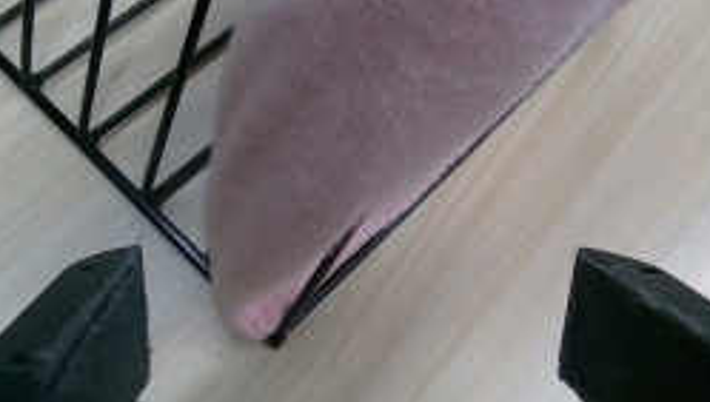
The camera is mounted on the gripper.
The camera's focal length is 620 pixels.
How far does the camera sit from point [674, 149]?
[A] 0.474 m
[B] 0.127 m
[C] 0.245 m
C
Could you estimate how much farther point [671, 172] is from the camera than point [9, 252]?
[A] 0.047 m
[B] 0.023 m
[C] 0.095 m
[D] 0.011 m
A
Please tell me the depth of point [21, 354] as seen from the camera.
[A] 0.017 m
[B] 0.066 m
[C] 0.009 m
[D] 0.034 m
B
How far away from the viewer does point [183, 155] sit?
[A] 0.467 m
[B] 0.149 m
[C] 0.218 m
[D] 0.319 m
C
Tell me whether point [58, 372] is closer to the camera than point [480, 118].
[A] Yes
[B] No
A
